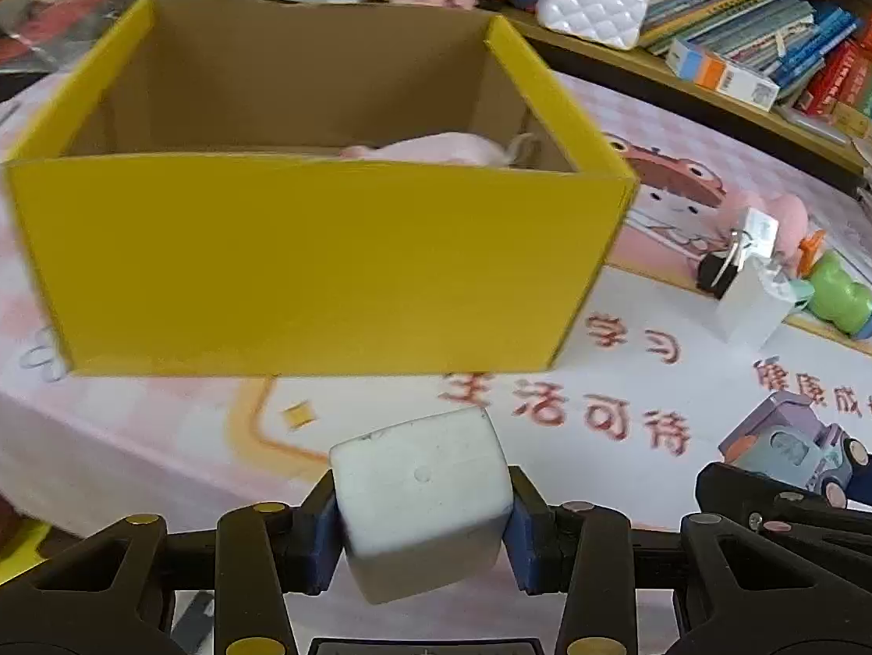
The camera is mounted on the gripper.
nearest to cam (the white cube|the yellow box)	the white cube
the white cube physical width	37 millimetres
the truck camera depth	161 millimetres
